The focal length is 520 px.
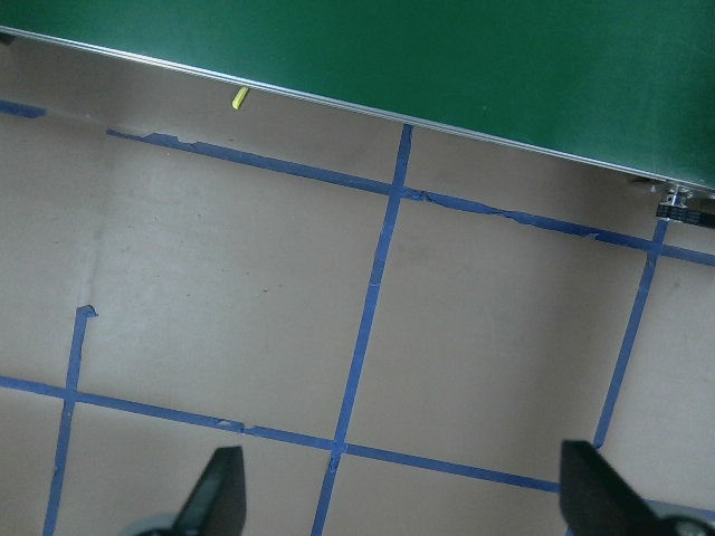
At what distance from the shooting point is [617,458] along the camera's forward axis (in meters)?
0.493

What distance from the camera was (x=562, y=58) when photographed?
0.375m

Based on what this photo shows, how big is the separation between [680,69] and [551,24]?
0.103 metres

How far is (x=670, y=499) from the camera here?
501 mm

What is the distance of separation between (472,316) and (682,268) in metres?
0.196

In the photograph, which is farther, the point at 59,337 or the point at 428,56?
the point at 59,337

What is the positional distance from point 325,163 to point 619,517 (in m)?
0.377

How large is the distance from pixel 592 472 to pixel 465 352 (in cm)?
35.3

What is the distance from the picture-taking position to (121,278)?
1.501 feet

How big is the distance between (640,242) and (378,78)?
0.922 ft

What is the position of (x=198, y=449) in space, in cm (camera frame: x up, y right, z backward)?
(-17.0, -15.3, -48.2)

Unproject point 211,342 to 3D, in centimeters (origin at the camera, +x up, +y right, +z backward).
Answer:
(-6.8, -13.6, -46.7)

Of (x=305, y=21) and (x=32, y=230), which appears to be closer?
(x=305, y=21)

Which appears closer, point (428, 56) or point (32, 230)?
point (428, 56)

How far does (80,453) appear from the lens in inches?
18.90

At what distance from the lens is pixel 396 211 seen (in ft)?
1.493

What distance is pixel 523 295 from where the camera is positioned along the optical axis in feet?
1.537

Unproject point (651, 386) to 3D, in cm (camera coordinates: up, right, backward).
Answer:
(-11.2, 27.2, -48.4)

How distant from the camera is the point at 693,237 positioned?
1.526ft

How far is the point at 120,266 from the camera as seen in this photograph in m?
0.456

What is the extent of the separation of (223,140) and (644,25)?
0.338 meters
